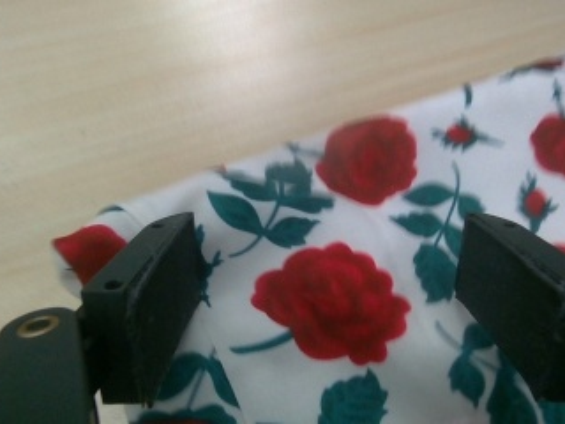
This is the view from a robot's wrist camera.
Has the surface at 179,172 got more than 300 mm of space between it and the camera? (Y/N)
N.
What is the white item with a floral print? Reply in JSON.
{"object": "cloth"}
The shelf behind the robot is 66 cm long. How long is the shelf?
The shelf is 66 cm long.
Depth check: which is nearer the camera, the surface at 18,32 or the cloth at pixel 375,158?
cloth at pixel 375,158
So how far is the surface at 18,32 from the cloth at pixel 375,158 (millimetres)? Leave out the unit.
175
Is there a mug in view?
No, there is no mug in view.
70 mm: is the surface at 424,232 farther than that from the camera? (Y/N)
Y.
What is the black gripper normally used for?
It is normally used for grasping and holding objects.
